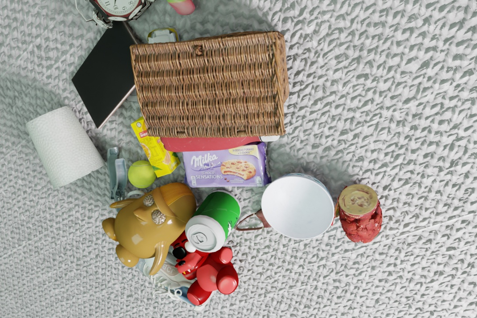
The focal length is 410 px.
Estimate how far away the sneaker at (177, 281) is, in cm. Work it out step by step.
Edges: (150, 257), (201, 310)
Real size across the line of sight ≈ 19.0 cm
Size in the image = √((201 − 150)² + (310 − 257)²) = 74 px
Depth = focal length × real size / size in the image = 410 × 19.0 / 74 = 105.3 cm
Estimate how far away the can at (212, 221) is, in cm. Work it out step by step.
Edges: (225, 190), (189, 252)
Real size across the line of sight ≈ 15.5 cm
Size in the image = √((225 − 189)² + (252 − 190)²) = 72 px
Depth = focal length × real size / size in the image = 410 × 15.5 / 72 = 88.3 cm
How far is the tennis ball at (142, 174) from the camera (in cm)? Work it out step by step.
Edges: (127, 176), (156, 176)
Real size across the line of sight ≈ 6.7 cm
Size in the image = 156 − 127 = 29 px
Depth = focal length × real size / size in the image = 410 × 6.7 / 29 = 94.7 cm
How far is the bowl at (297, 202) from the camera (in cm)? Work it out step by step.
Edges: (260, 206), (334, 206)
Real size across the line of sight ≈ 15.1 cm
Size in the image = 334 − 260 = 74 px
Depth = focal length × real size / size in the image = 410 × 15.1 / 74 = 83.7 cm
